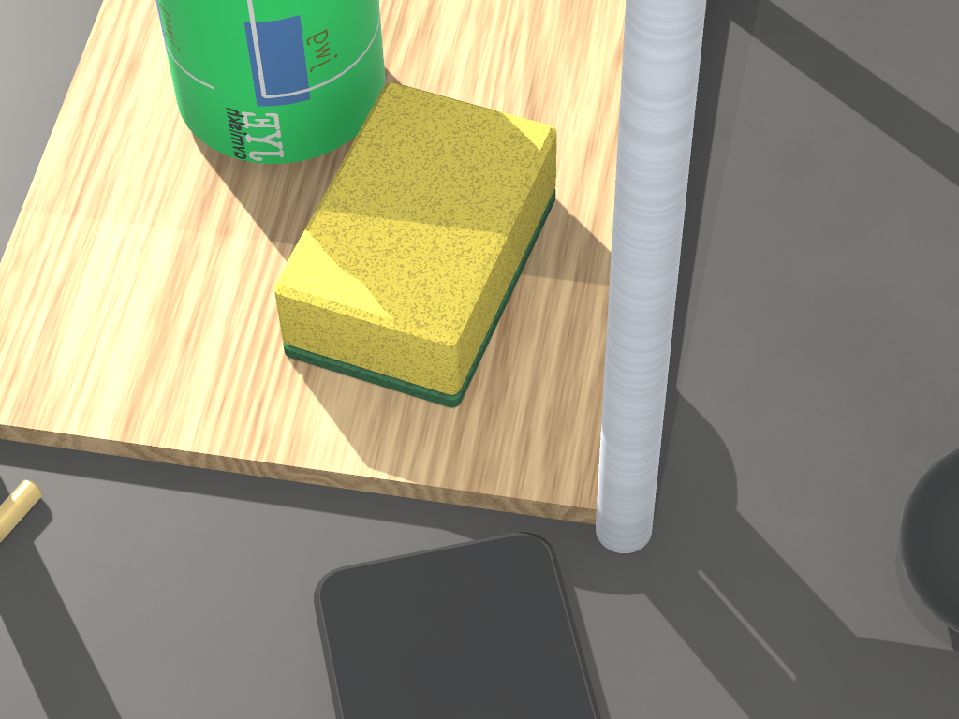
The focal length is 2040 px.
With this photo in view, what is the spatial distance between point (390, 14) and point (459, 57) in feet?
0.104

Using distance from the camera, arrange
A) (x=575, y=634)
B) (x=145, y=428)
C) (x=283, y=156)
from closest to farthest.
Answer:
(x=575, y=634)
(x=145, y=428)
(x=283, y=156)

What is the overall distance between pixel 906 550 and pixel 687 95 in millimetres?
179

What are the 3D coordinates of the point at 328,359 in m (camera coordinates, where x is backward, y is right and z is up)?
(-0.620, -0.046, 0.000)

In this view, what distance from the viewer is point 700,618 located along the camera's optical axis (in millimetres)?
583

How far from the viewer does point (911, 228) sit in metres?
0.663

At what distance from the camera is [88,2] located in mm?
729

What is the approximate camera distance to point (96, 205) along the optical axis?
664 millimetres

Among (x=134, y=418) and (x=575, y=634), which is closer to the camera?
(x=575, y=634)

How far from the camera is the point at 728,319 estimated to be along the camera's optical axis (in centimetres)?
64.4

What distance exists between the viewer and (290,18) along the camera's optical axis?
24.12 inches

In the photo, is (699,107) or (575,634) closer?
(575,634)

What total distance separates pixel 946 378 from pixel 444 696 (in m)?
0.189

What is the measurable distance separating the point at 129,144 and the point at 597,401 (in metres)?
0.184

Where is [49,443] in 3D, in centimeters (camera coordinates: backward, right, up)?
(-62.0, -13.1, -2.5)

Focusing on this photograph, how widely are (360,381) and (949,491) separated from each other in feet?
0.594

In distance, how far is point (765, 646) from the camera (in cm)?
57.8

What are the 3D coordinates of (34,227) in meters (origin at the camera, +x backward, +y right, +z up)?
(-0.659, -0.144, 0.043)

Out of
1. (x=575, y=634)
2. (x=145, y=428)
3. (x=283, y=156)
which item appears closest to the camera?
(x=575, y=634)

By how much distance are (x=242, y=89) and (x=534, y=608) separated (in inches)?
7.43

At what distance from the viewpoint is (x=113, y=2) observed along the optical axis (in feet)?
2.351

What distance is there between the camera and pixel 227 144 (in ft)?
2.172
